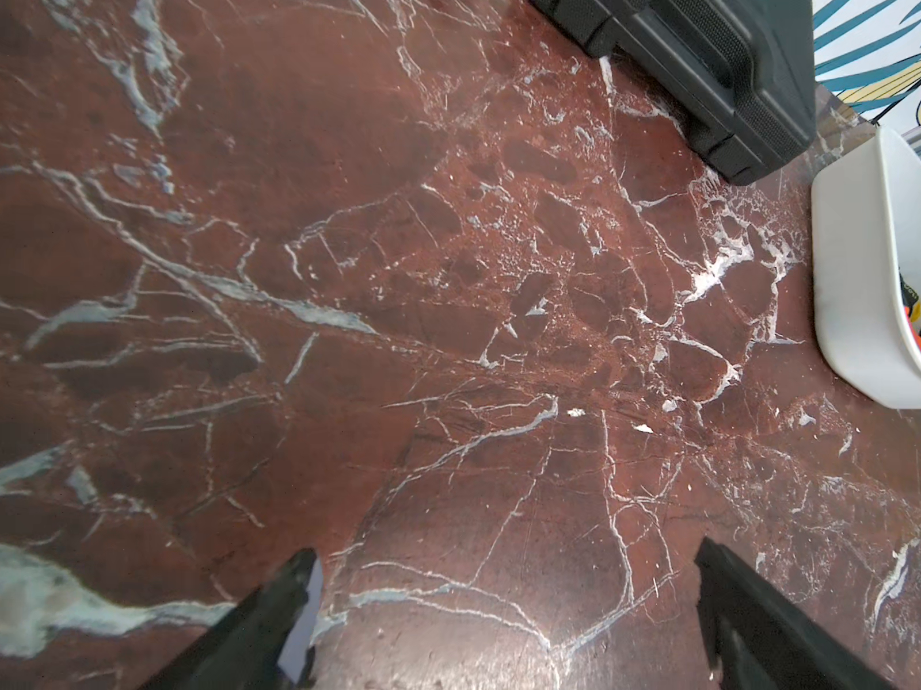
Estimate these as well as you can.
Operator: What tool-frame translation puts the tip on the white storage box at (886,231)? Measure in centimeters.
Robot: Right 30.2 centimetres / up 2.2 centimetres / forward 25.4 centimetres
